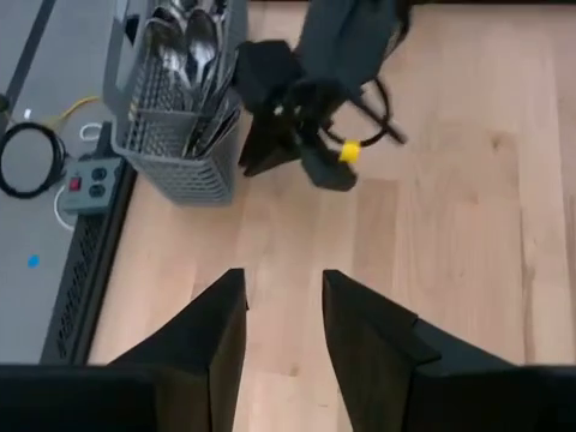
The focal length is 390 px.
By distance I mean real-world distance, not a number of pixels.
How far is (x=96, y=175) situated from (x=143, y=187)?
0.34 metres

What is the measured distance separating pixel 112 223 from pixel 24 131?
126.0 cm

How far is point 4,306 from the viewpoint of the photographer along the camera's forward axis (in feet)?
4.35

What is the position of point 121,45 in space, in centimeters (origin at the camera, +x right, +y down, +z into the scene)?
(-16.3, -16.8, 36.8)

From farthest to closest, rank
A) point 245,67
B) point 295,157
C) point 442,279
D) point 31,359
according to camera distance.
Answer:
point 31,359 → point 442,279 → point 295,157 → point 245,67

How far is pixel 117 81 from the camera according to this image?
1.262 feet

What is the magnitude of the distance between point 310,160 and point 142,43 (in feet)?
0.75

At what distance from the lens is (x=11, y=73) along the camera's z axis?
1.65m

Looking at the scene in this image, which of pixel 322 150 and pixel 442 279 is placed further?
pixel 442 279

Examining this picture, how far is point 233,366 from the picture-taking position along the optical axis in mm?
79

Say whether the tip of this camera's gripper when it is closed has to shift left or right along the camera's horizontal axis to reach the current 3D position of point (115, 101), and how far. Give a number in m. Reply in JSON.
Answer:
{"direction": "left", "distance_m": 0.173}

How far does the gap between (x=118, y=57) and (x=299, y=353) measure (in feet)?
1.21

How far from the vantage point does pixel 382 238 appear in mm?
480

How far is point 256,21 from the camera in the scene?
0.60 m

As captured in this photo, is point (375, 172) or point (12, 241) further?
point (12, 241)

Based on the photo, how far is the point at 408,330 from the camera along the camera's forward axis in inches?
2.80

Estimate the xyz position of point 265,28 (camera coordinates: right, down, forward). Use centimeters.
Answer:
(-3.5, -28.6, 59.1)

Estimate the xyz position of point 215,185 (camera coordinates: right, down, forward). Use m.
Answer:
(-0.084, -0.035, 0.444)

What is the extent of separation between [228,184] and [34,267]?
127.7 cm

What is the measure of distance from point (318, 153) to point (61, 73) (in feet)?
5.73

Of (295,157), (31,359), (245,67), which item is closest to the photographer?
(245,67)

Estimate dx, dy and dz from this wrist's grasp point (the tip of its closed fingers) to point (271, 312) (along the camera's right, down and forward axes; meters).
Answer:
(-0.020, 0.094, 0.348)

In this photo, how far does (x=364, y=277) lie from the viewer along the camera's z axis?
18.36 inches

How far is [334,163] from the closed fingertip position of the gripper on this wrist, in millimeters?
239

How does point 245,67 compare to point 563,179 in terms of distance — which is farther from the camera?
point 563,179

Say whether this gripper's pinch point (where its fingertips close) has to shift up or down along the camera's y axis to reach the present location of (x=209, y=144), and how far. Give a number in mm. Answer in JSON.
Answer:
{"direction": "up", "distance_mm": 98}

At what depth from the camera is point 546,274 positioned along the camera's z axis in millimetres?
458
